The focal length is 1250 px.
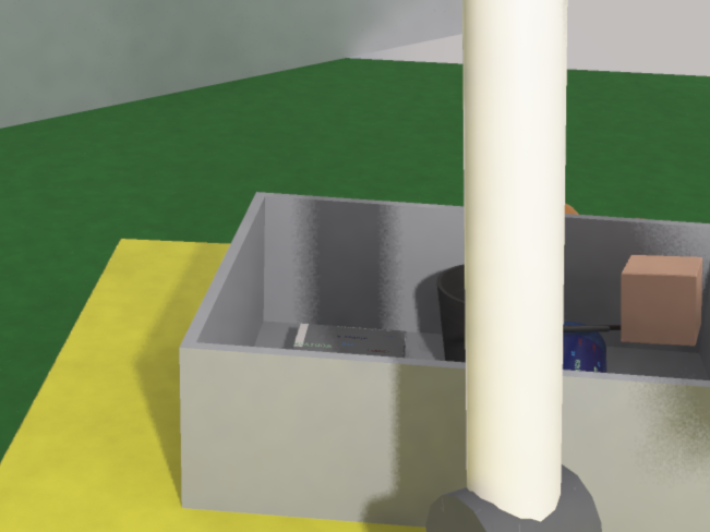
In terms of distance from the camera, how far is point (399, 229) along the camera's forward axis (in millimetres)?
1063

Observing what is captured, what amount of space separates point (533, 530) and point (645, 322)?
0.332 meters

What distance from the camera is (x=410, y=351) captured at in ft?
3.489

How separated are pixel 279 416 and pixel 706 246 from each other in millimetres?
432

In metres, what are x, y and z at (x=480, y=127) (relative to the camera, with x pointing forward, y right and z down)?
(0.584, 0.059, -0.065)

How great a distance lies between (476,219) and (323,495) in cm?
29.8

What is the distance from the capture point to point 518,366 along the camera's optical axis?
0.609m

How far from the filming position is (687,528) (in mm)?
813

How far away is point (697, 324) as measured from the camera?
92.9 cm

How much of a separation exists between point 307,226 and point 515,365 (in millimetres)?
483

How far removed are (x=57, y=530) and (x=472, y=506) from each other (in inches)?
12.41

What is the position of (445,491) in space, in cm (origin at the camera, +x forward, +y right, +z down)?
(81.9, 5.9, 14.8)

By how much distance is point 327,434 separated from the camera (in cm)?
81.0

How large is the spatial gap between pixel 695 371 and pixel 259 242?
383 mm

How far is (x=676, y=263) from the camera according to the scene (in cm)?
93.9

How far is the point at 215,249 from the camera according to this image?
126.6cm

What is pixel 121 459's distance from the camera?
89.5cm

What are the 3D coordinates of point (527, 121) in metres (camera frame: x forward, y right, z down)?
(0.576, 0.080, -0.067)
